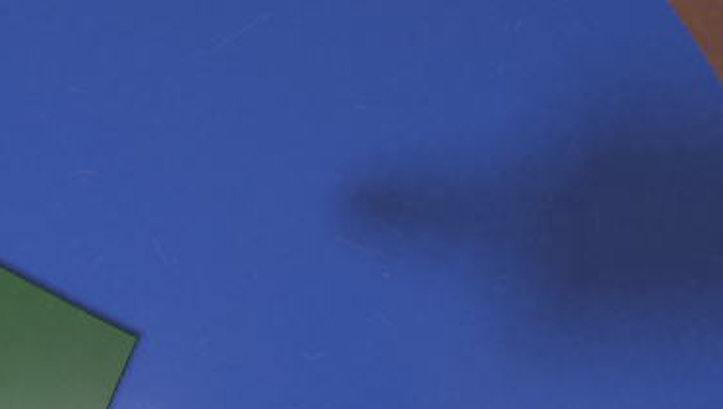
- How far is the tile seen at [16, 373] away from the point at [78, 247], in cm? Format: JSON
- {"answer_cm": 5.8}
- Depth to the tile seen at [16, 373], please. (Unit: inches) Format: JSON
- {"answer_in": 9.4}
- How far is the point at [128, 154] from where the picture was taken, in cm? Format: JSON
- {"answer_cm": 26.0}
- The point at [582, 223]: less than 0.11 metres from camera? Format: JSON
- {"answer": false}
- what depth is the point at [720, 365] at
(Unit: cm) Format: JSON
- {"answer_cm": 25.7}
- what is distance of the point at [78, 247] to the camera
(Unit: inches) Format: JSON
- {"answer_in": 9.9}
